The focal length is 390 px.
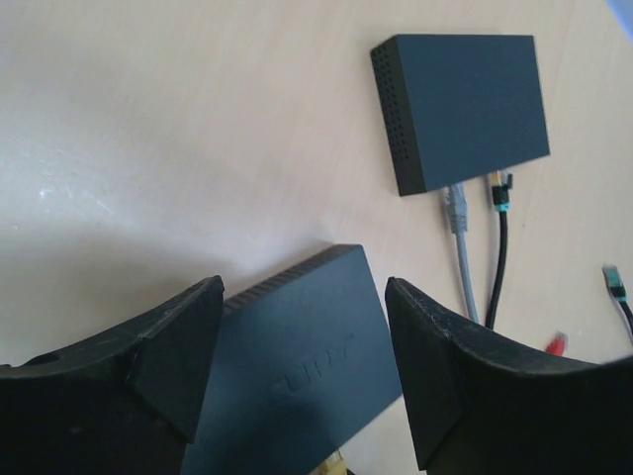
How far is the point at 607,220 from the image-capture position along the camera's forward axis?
1.431 feet

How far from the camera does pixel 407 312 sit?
0.115m

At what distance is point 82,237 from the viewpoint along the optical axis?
6.67 inches

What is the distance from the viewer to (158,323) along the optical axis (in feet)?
0.317

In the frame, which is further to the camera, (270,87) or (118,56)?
(270,87)

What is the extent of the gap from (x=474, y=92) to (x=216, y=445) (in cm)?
27.2

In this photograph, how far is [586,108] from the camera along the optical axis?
0.410 meters

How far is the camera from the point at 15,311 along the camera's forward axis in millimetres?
157

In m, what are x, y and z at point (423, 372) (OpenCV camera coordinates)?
(0.027, 0.033, 0.099)

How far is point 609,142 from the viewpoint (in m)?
0.438

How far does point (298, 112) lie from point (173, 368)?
0.169 meters

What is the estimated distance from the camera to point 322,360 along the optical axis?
207mm

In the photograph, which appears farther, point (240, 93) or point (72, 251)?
point (240, 93)

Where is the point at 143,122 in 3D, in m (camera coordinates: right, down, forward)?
(-0.083, -0.057, 0.183)

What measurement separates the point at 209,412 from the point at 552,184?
367 millimetres

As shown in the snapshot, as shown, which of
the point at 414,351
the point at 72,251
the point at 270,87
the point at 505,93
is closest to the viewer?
the point at 414,351

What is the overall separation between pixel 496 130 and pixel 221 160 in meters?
0.205

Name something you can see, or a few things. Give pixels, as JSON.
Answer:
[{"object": "grey cable", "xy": [464, 277]}, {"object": "black cable", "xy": [499, 268]}]
